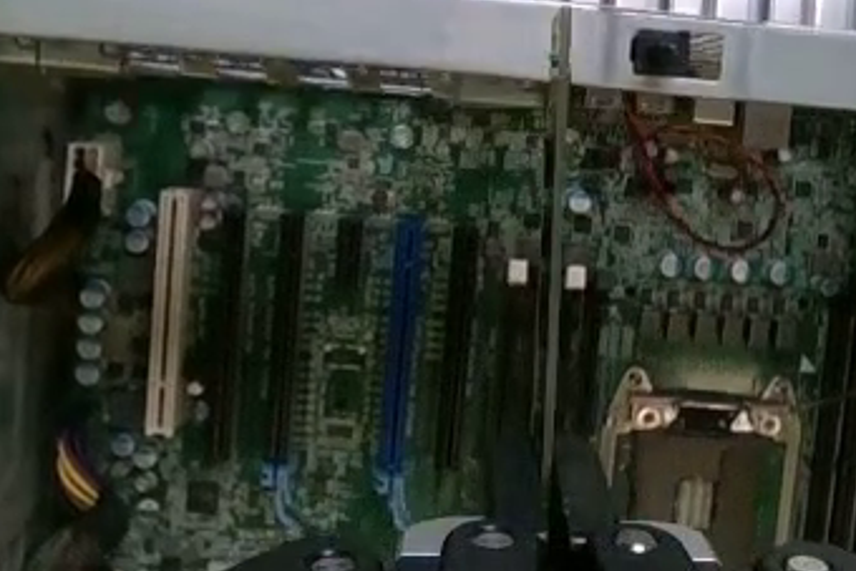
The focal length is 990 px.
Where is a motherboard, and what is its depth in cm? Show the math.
Location: (313, 313)
Opposite edges: (74, 342), (819, 365)
Apparent size = sqrt((819 - 74)**2 + (365 - 342)**2) = 745 px
Physical size ~ 27.3 cm
Distance = focal length * physical size / apparent size = 990 * 27.3 / 745 = 36.3 cm
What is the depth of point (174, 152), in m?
0.352
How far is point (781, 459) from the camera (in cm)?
37.8
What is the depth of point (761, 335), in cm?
36.6
